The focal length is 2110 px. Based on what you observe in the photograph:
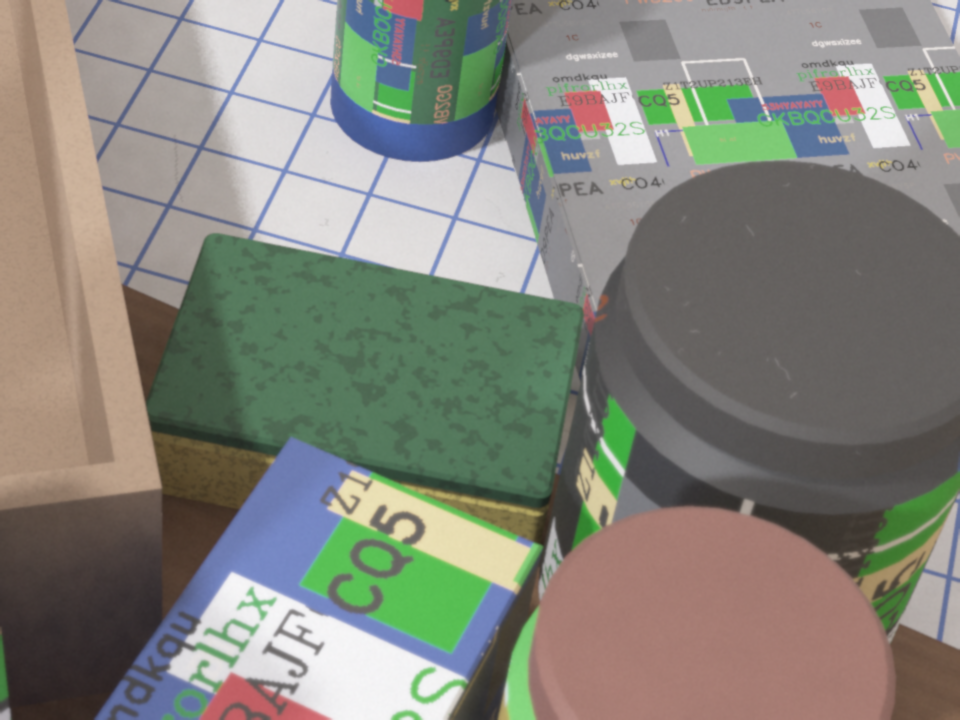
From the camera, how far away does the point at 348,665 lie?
1.370 feet

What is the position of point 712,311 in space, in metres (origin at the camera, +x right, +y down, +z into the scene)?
(0.047, -0.010, 0.428)

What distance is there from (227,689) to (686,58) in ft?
0.918

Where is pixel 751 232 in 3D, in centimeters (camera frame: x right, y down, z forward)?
(5.7, -2.7, 44.4)

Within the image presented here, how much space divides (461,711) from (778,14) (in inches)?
11.39

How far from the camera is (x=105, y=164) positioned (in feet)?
1.978

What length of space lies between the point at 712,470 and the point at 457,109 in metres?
0.212

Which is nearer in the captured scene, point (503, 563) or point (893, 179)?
point (503, 563)

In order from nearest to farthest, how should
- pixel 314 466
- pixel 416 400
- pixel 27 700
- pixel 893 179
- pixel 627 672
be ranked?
pixel 627 672 → pixel 314 466 → pixel 27 700 → pixel 416 400 → pixel 893 179

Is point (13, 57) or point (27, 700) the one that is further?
point (13, 57)

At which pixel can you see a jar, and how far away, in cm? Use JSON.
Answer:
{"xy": [777, 371], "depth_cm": 41.9}

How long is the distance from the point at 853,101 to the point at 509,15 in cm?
10.4

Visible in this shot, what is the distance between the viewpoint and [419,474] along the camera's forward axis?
503 millimetres

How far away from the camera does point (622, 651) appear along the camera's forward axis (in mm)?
374

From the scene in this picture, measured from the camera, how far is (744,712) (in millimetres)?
369

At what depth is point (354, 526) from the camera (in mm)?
440

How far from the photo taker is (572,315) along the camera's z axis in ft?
1.776

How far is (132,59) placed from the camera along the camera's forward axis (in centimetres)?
63.3
